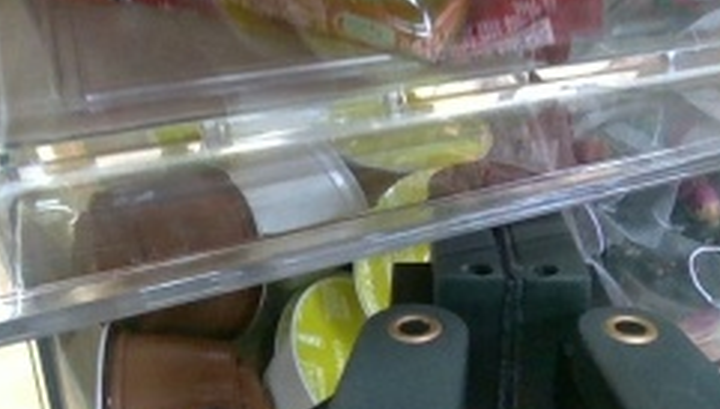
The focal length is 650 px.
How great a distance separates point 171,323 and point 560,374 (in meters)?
0.110

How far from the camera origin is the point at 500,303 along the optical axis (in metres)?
0.084

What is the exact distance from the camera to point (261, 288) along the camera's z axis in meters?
0.178

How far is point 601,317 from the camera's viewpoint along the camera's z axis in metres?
0.076

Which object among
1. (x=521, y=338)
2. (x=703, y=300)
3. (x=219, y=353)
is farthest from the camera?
(x=703, y=300)

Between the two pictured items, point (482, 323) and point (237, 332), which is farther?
point (237, 332)

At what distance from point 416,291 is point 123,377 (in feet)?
0.268

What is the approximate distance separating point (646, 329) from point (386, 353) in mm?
31

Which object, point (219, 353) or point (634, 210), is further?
point (634, 210)

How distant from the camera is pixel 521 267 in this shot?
8.6 cm

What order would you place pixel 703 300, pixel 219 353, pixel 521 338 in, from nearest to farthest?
pixel 521 338 → pixel 219 353 → pixel 703 300

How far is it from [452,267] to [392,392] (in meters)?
0.026

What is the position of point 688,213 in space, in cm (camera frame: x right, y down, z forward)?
(11.7, 0.3, 21.9)

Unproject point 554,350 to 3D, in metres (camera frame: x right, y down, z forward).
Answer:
(0.026, 0.019, 0.083)

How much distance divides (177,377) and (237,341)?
0.023 meters

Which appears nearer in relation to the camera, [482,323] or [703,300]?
[482,323]

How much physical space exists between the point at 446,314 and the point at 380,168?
0.311ft

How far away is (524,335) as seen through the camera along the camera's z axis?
0.273ft

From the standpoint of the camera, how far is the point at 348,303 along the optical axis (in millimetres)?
169

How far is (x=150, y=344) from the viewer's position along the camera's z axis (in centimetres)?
15.4

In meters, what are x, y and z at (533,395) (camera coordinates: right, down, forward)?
(0.023, 0.026, 0.084)

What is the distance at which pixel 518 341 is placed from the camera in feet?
0.274

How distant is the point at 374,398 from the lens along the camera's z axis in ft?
0.212
